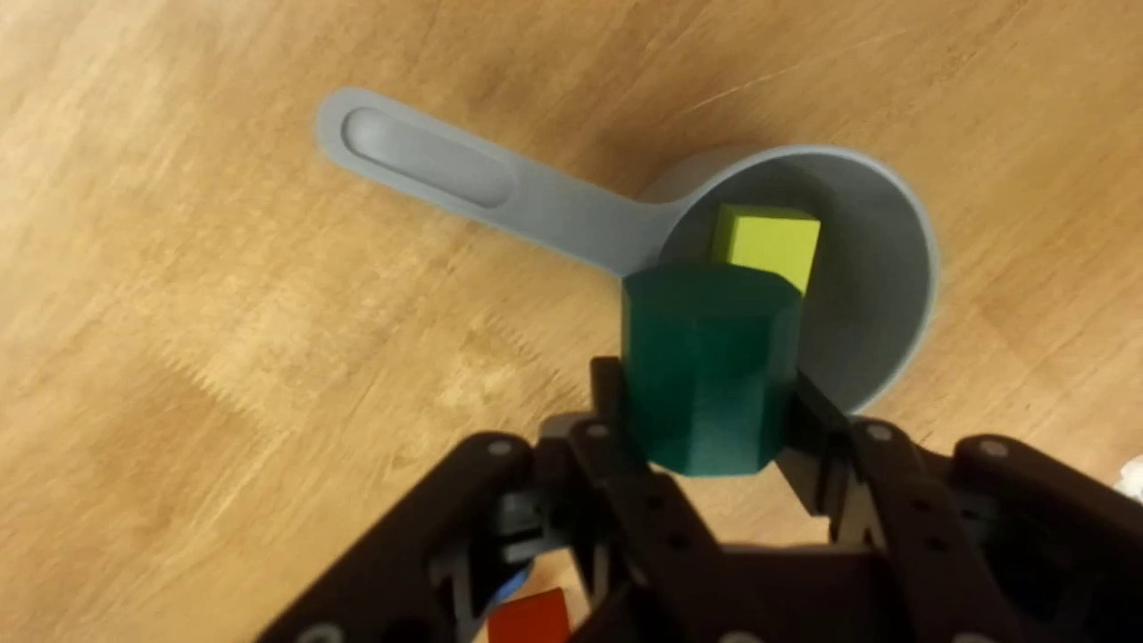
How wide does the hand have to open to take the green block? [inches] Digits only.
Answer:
1.5
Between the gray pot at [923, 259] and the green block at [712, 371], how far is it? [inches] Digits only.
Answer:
3.4
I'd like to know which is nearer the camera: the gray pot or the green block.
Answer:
green block
